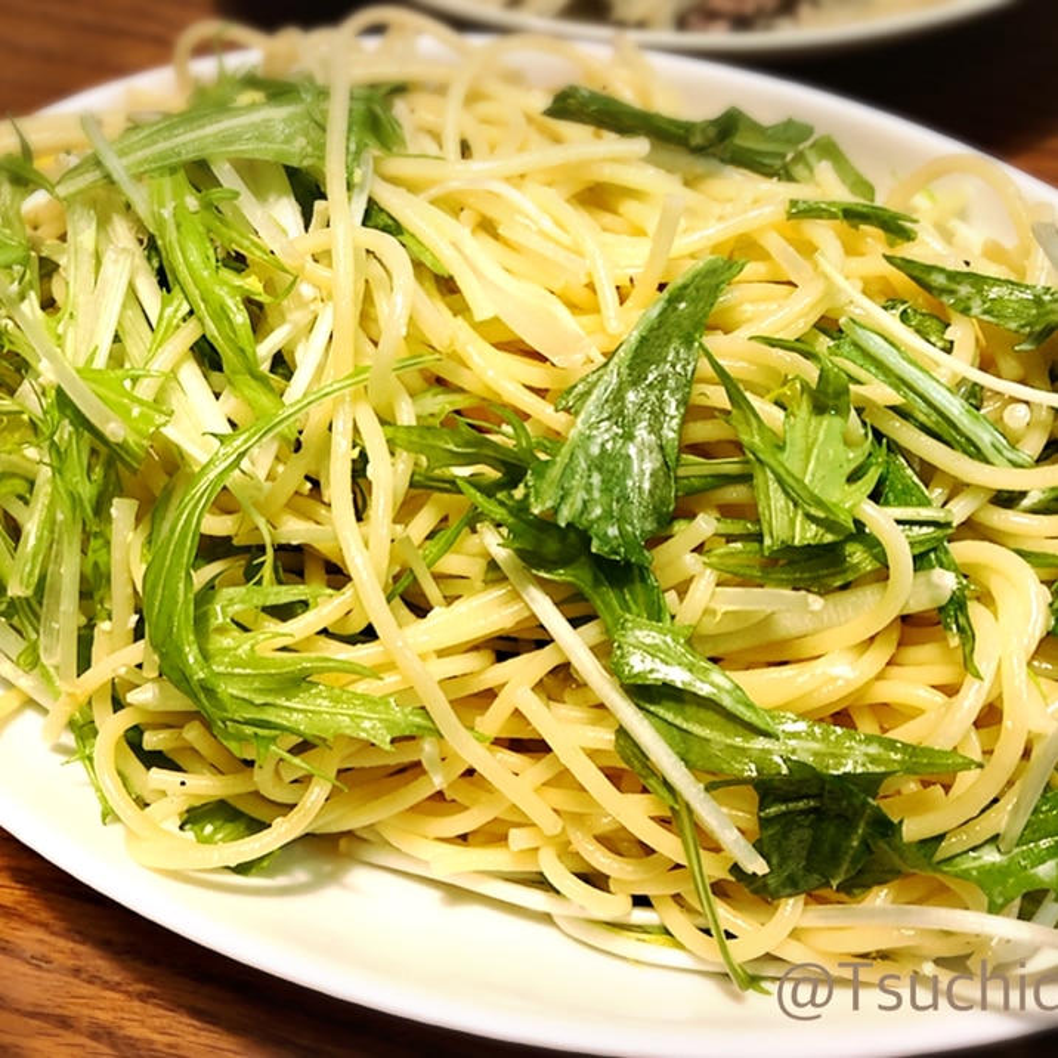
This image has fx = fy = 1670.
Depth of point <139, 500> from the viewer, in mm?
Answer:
299 mm
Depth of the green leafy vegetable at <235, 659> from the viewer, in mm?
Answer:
279 mm
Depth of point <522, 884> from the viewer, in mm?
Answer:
292 mm
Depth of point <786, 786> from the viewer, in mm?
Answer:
269 mm
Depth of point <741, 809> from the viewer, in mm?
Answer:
280 mm
